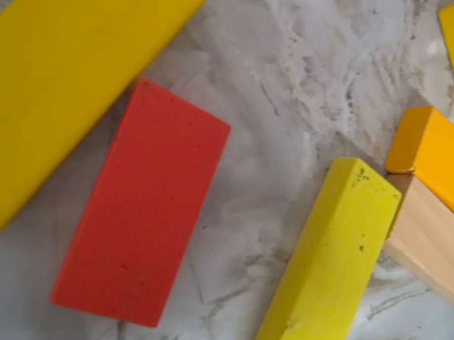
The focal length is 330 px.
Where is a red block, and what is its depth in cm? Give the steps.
Location: (142, 212)
Endpoints: (94, 189), (194, 227)
Apparent span = sqrt((194 - 94)^2 + (227 - 189)^2) = 107 px
Physical span: about 2.8 cm
Distance from the camera = focal length * physical span / apparent span = 330 * 2.8 / 107 = 8.6 cm
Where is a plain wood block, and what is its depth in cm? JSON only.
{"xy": [433, 245], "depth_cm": 14.3}
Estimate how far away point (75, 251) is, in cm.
8.2
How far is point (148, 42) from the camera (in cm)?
8.8
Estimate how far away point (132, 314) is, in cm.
8.9
